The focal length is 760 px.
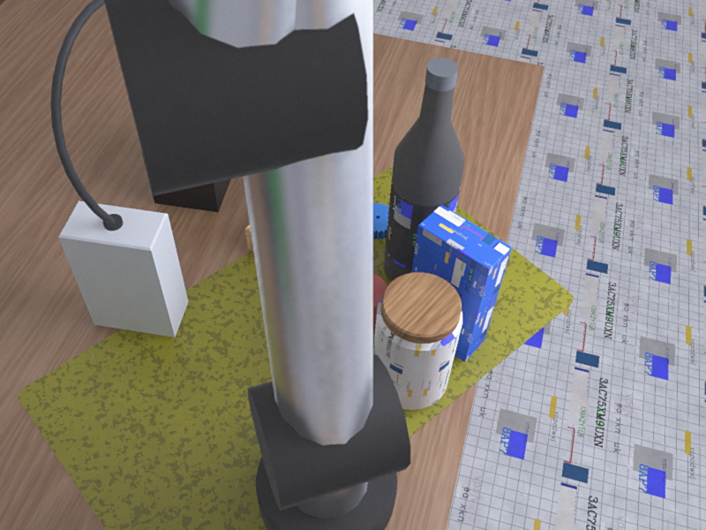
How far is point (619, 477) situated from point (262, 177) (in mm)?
1579

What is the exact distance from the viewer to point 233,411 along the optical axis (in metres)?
0.817

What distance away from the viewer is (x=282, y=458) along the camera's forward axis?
594 mm

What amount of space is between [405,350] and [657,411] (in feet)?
4.474

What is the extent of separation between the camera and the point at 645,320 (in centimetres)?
204.3

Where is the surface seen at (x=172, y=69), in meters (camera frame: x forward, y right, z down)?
(0.349, -0.083, -0.090)

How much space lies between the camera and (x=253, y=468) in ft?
2.546

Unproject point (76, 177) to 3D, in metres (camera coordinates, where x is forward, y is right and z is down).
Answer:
(0.687, -0.252, -0.079)

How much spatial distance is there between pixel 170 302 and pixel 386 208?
12.35 inches

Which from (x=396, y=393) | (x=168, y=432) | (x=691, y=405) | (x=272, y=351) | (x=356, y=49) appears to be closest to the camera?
(x=356, y=49)

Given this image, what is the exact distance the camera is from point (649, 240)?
222.7 cm

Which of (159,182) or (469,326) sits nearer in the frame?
(159,182)

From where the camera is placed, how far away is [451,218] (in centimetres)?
77.5

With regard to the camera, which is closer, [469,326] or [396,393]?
[396,393]

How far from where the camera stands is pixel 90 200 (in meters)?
0.716

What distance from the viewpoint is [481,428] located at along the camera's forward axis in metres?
1.823

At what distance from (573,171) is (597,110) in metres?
0.336

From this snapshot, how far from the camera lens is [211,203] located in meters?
0.988

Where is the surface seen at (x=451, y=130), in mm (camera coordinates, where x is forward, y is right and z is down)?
(769, 100, -137)

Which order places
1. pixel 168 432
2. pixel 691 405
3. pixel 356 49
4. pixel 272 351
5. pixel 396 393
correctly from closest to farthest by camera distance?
1. pixel 356 49
2. pixel 272 351
3. pixel 396 393
4. pixel 168 432
5. pixel 691 405

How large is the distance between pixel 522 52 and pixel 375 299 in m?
2.201

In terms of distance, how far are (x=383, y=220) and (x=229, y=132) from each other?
62.0cm

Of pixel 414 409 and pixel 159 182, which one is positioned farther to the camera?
pixel 414 409
